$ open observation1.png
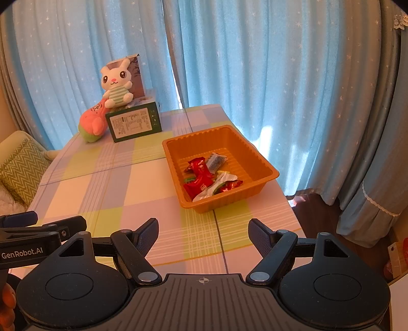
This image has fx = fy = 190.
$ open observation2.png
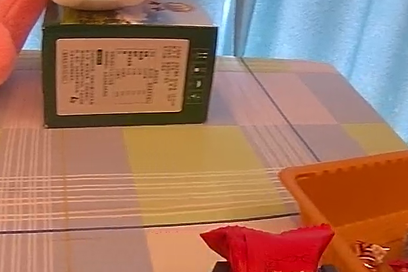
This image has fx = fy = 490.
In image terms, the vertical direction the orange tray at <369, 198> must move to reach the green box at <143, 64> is up.
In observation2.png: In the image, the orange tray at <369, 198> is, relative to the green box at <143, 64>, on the right.
